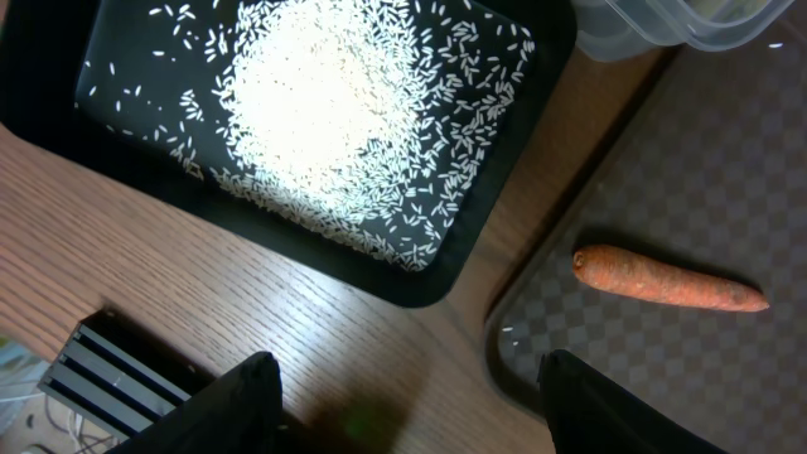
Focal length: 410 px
<question>If the robot's rightward approach in the camera view was meant to end in line with the orange carrot, which error did it make, overshot or stopped short?</question>
<answer>stopped short</answer>
<question>To move the orange carrot toward the middle of the image, do I slide it right or left?</question>
<answer>left</answer>
<question>Pushing the black tray located at (x=48, y=24) rightward: does that bring it nearer the image centre?</question>
<answer>yes</answer>
